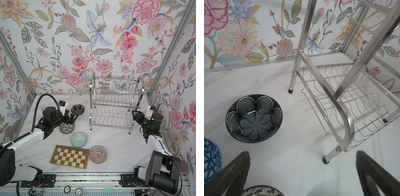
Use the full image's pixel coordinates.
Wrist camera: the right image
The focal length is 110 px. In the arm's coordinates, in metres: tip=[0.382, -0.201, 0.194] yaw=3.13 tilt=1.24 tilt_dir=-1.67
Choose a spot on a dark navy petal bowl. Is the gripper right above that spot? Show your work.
Dark navy petal bowl: pixel (253, 118)
Going straight down, the gripper lands at: (280, 187)
Error right in the picture ≈ -0.086 m
Error up in the picture ≈ 0.128 m
Picture right, in the arm's axes = (cos(yaw), sin(yaw)) = (cos(3.13), sin(3.13)) = (-1.000, 0.012)
Picture up, in the arm's axes = (-sin(yaw), cos(yaw)) = (-0.012, -1.000)
Move = error right × picture right + error up × picture up = -0.086 × (-1.000, 0.012) + 0.128 × (-0.012, -1.000) = (0.084, -0.129) m
Target = tip + move = (0.382, -0.201) + (0.084, -0.129) = (0.466, -0.330) m
Length of the move = √(0.084² + (-0.129)²) = 0.154 m
Lined up (within 0.02 m)? 0.154 ≥ 0.02, so no
